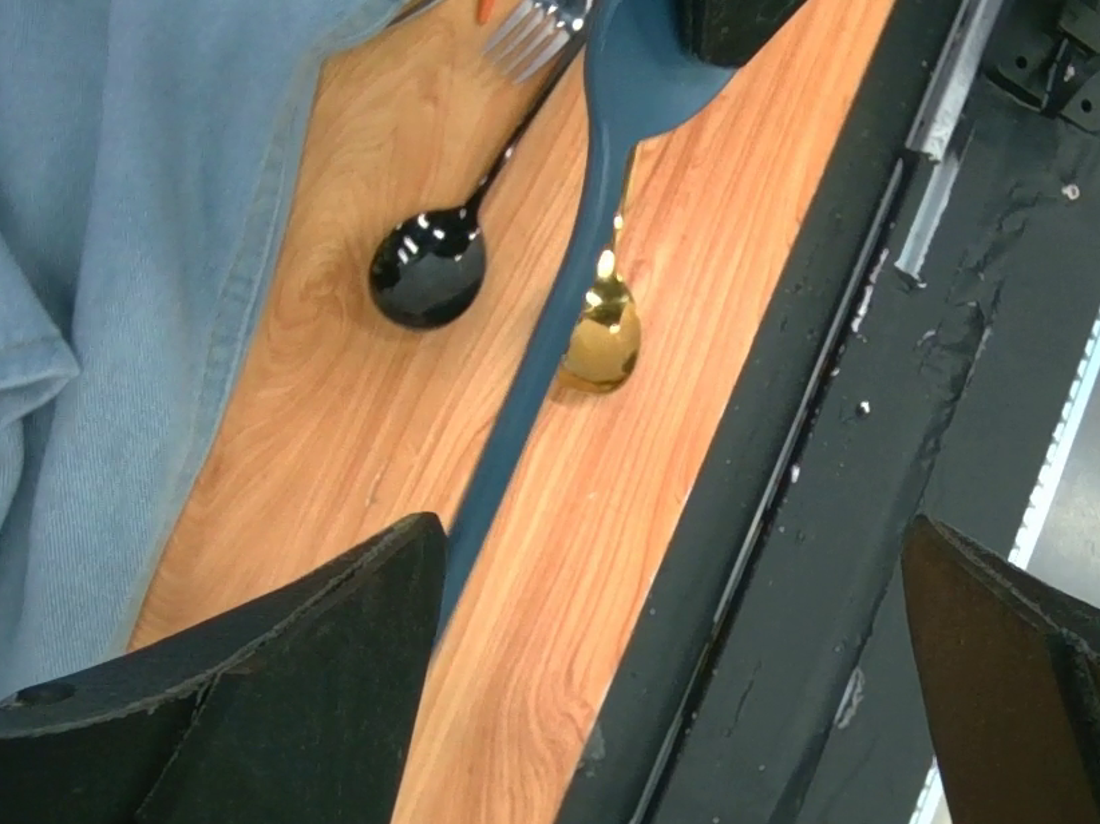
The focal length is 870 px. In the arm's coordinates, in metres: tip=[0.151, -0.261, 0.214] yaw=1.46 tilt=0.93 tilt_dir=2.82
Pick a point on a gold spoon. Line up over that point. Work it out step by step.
Gold spoon: at (597, 363)
Spot straight below the gripper: (539, 492)
Error right in the image ≈ 0.019 m
Error up in the image ≈ 0.050 m
Image right, in the arm's axes = (cos(yaw), sin(yaw)) = (cos(1.46), sin(1.46)) = (0.111, 0.994)
Image up, in the arm's axes = (-sin(yaw), cos(yaw)) = (-0.994, 0.111)
Move = error right × image right + error up × image up = 0.019 × (0.111, 0.994) + 0.050 × (-0.994, 0.111) = (-0.048, 0.024) m
Goal = tip + move = (0.151, -0.261) + (-0.048, 0.024) = (0.103, -0.237) m
Length of the move = √((-0.048)² + 0.024²) = 0.054 m
Lined up before the move (within 0.02 m)? 0.054 ≥ 0.02, so no
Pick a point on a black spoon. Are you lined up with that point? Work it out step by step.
Black spoon: at (431, 256)
Spot straight below the gripper: (539, 492)
Error right in the image ≈ -0.043 m
Error up in the image ≈ 0.087 m
Image right, in the arm's axes = (cos(yaw), sin(yaw)) = (cos(1.46), sin(1.46)) = (0.111, 0.994)
Image up, in the arm's axes = (-sin(yaw), cos(yaw)) = (-0.994, 0.111)
Move = error right × image right + error up × image up = -0.043 × (0.111, 0.994) + 0.087 × (-0.994, 0.111) = (-0.091, -0.033) m
Goal = tip + move = (0.151, -0.261) + (-0.091, -0.033) = (0.060, -0.294) m
Length of the move = √((-0.091)² + (-0.033)²) = 0.097 m
Lined up (within 0.02 m)? 0.097 ≥ 0.02, so no
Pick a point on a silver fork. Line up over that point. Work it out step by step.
Silver fork: at (543, 22)
Spot straight below the gripper: (539, 492)
Error right in the image ≈ -0.002 m
Error up in the image ≈ 0.188 m
Image right, in the arm's axes = (cos(yaw), sin(yaw)) = (cos(1.46), sin(1.46)) = (0.111, 0.994)
Image up, in the arm's axes = (-sin(yaw), cos(yaw)) = (-0.994, 0.111)
Move = error right × image right + error up × image up = -0.002 × (0.111, 0.994) + 0.188 × (-0.994, 0.111) = (-0.187, 0.019) m
Goal = tip + move = (0.151, -0.261) + (-0.187, 0.019) = (-0.036, -0.242) m
Length of the move = √((-0.187)² + 0.019²) = 0.188 m
Lined up before the move (within 0.02 m)? 0.188 ≥ 0.02, so no
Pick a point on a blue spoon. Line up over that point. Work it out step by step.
Blue spoon: at (651, 86)
Spot straight below the gripper: (539, 492)
Error right in the image ≈ -0.006 m, ignoring height (the point only appears right of the landing spot because of the viewpoint)
Error up in the image ≈ 0.079 m
Image right, in the arm's axes = (cos(yaw), sin(yaw)) = (cos(1.46), sin(1.46)) = (0.111, 0.994)
Image up, in the arm's axes = (-sin(yaw), cos(yaw)) = (-0.994, 0.111)
Move = error right × image right + error up × image up = -0.006 × (0.111, 0.994) + 0.079 × (-0.994, 0.111) = (-0.079, 0.003) m
Goal = tip + move = (0.151, -0.261) + (-0.079, 0.003) = (0.072, -0.258) m
Length of the move = √((-0.079)² + 0.003²) = 0.079 m
Lined up before the move (within 0.02 m)? 0.079 ≥ 0.02, so no
